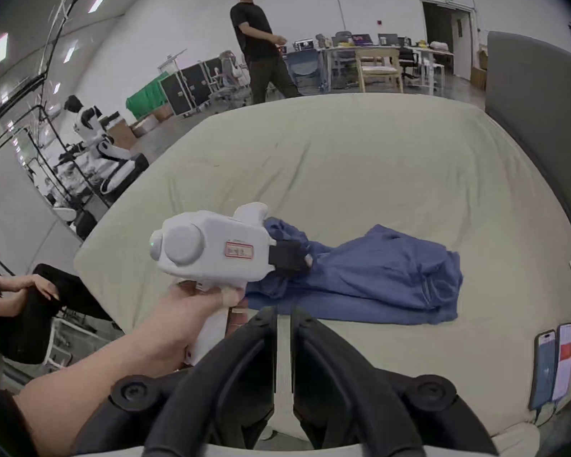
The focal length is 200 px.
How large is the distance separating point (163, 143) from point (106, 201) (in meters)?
2.214

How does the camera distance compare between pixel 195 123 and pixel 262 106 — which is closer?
pixel 262 106

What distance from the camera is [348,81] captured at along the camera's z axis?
10.415 ft

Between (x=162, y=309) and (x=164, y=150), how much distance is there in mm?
3895

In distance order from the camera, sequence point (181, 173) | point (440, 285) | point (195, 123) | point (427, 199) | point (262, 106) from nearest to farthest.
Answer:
point (440, 285), point (427, 199), point (181, 173), point (262, 106), point (195, 123)

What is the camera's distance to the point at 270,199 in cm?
52.6

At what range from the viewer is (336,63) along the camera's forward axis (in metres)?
3.597

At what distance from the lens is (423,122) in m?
0.637

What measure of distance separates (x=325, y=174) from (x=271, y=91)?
14.083 ft

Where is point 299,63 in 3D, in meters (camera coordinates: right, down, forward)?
(0.208, -2.300, 2.251)

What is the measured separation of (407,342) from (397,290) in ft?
0.281

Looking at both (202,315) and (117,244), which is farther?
(117,244)

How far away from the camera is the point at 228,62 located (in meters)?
2.699

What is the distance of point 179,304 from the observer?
7.20 inches

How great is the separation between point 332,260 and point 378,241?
0.289 feet

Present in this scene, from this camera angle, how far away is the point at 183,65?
16.600 feet

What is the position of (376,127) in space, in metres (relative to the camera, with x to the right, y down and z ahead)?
(0.344, -0.378, 0.664)

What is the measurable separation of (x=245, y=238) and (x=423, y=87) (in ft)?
13.512

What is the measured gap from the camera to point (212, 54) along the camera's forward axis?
4.641 metres

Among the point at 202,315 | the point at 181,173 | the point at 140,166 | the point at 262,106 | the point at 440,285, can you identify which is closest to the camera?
the point at 202,315

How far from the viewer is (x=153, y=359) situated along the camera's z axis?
153 millimetres

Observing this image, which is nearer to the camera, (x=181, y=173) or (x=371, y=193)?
(x=371, y=193)

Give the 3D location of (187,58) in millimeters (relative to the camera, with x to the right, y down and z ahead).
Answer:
(-3336, -5797, 4822)
